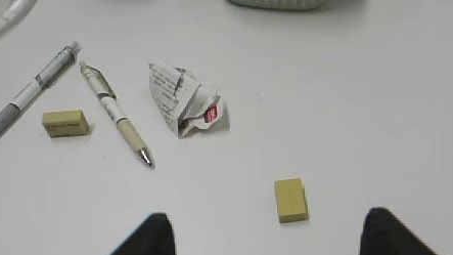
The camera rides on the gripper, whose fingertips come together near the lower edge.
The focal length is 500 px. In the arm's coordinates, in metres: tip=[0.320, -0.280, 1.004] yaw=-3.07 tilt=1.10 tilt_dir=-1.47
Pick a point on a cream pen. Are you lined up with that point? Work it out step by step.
Cream pen: pixel (117, 116)
Where the gripper would land if lowered vertically: below the image
Offset right in the image ≈ -0.138 m
Offset up in the image ≈ 0.239 m
Image right, in the arm's axes = (cos(yaw), sin(yaw)) = (cos(-3.07), sin(-3.07)) = (-0.997, -0.072)
Image up, in the arm's axes = (-sin(yaw), cos(yaw)) = (0.072, -0.997)
Move = offset right × image right + offset up × image up = -0.138 × (-0.997, -0.072) + 0.239 × (0.072, -0.997) = (0.155, -0.228) m
Target = tip + move = (0.320, -0.280) + (0.155, -0.228) = (0.475, -0.508) m
Distance to move = √(0.155² + (-0.228)²) = 0.276 m
Lined up (within 0.02 m)? 0.276 ≥ 0.02, so no
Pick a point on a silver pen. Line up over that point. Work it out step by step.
Silver pen: pixel (28, 97)
Where the gripper would land if lowered vertically: below the image
Offset right in the image ≈ -0.223 m
Offset up in the image ≈ 0.265 m
Image right, in the arm's axes = (cos(yaw), sin(yaw)) = (cos(-3.07), sin(-3.07)) = (-0.997, -0.072)
Image up, in the arm's axes = (-sin(yaw), cos(yaw)) = (0.072, -0.997)
Move = offset right × image right + offset up × image up = -0.223 × (-0.997, -0.072) + 0.265 × (0.072, -0.997) = (0.241, -0.248) m
Target = tip + move = (0.320, -0.280) + (0.241, -0.248) = (0.561, -0.528) m
Distance to move = √(0.241² + (-0.248)²) = 0.346 m
Lined up to begin with (within 0.02 m)? 0.346 ≥ 0.02, so no
